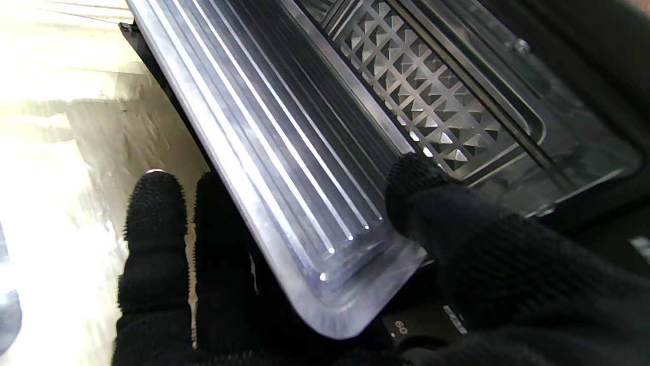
(1) Which one's nearer, pixel (555, 68) or pixel (392, 98)?
Solution: pixel (555, 68)
(2) What depth does the camera see pixel (85, 294) at (centimeters)?
Solution: 13
(3) How far is pixel (392, 98) from pixel (555, 68) (centimeters)?
Solution: 20
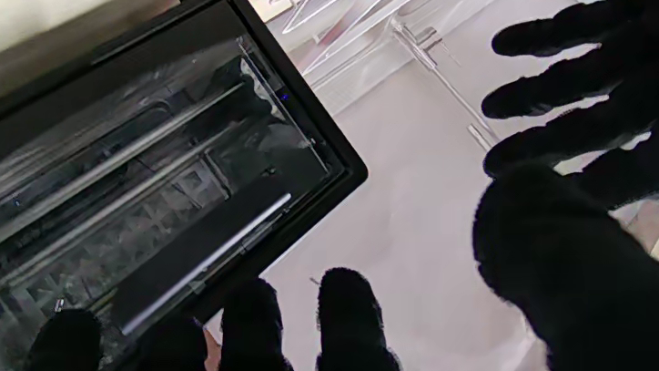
(4) Which one's nearer, pixel (510, 29) or pixel (349, 240)?
Solution: pixel (510, 29)
(5) What depth does the camera see pixel (341, 198) at (centimeters)?
Solution: 33
(6) How far is pixel (429, 9) from pixel (349, 240) (centimeters)?
Solution: 40
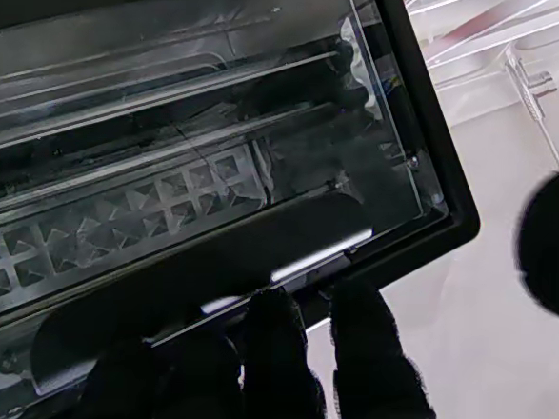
(7) Which one's nearer, pixel (404, 232) or the oven seen at (90, 130)?
Solution: oven seen at (90, 130)
(8) What depth does the camera see pixel (130, 31) at (centimeters)?
Solution: 20
(9) How far is pixel (404, 232) from the oven seen at (90, 130) (centimeters)?
Solution: 13
